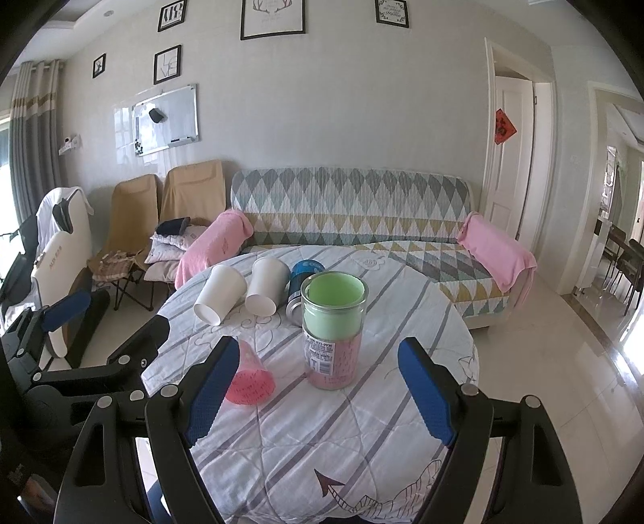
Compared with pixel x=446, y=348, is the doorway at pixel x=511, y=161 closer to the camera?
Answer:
nope
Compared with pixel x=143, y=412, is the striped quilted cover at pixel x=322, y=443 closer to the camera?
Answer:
nope
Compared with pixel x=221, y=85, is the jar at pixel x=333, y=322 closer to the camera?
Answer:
yep
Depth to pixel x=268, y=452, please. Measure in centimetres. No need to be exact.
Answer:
Around 20 centimetres.
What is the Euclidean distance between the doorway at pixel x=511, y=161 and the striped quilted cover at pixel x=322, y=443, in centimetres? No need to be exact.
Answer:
Just about 288 centimetres.
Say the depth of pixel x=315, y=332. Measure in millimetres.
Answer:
That's 239 millimetres.
